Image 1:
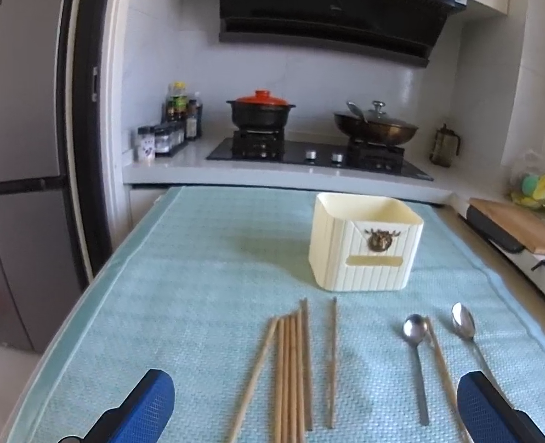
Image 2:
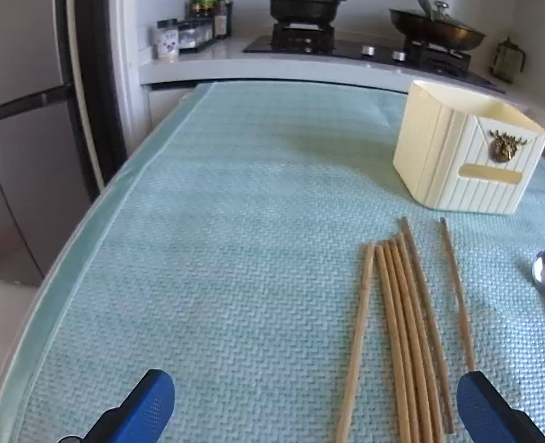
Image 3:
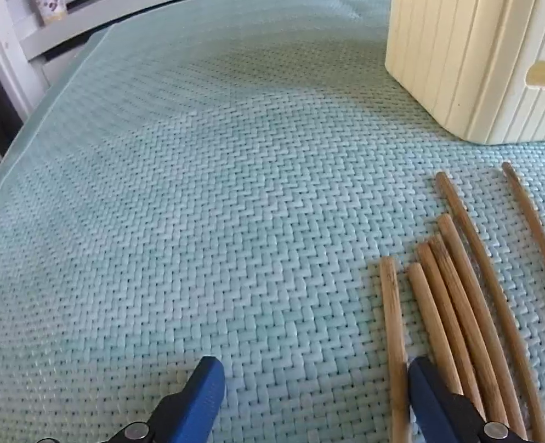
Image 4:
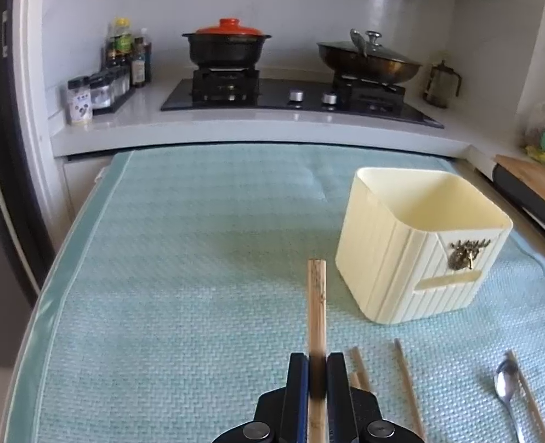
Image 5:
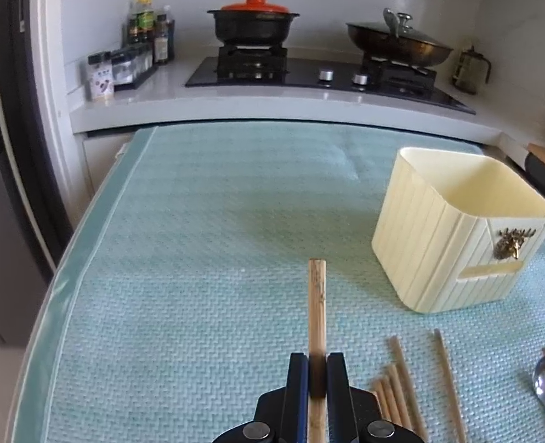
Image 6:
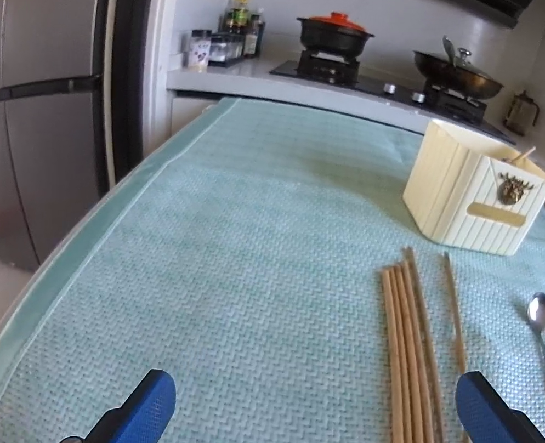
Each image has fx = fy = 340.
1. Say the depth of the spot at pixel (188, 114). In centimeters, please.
85.9 cm from the camera.
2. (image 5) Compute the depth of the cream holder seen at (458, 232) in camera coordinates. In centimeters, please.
24.7 cm.
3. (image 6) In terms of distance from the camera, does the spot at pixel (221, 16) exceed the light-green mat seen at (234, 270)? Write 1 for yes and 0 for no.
1
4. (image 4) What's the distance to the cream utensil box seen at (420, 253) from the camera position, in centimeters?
Maybe 28.1 cm.
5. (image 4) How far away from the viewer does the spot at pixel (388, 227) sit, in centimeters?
29.5 cm, roughly.
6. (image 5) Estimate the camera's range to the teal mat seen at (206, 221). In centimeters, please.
Roughly 41.7 cm.
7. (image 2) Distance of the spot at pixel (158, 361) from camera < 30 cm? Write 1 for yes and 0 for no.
1
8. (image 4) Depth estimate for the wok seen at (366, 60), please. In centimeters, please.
I'd say 82.2 cm.
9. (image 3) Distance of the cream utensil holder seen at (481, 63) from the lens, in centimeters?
Close to 14.6 cm.
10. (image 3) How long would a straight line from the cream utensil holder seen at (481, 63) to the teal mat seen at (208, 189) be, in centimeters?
About 16.6 cm.
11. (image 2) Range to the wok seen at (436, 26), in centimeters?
Depth: 78.0 cm.
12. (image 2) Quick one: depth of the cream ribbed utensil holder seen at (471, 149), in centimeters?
Maybe 31.4 cm.
